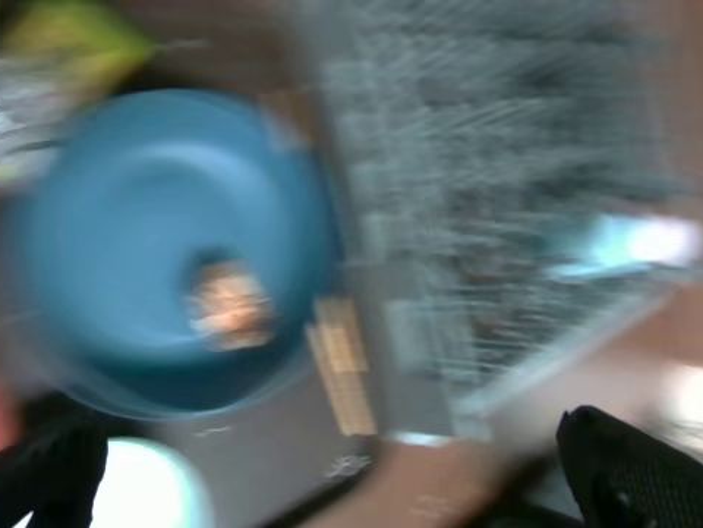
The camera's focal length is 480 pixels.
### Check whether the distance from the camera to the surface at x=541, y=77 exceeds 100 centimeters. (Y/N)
N

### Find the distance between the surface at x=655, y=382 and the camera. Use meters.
roughly 0.723 meters

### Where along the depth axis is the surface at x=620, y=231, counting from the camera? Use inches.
roughly 18.7 inches

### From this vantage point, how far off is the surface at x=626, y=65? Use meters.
roughly 0.640 meters

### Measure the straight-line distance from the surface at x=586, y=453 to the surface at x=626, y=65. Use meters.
roughly 0.705 meters

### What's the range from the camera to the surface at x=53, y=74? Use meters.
roughly 0.284 meters

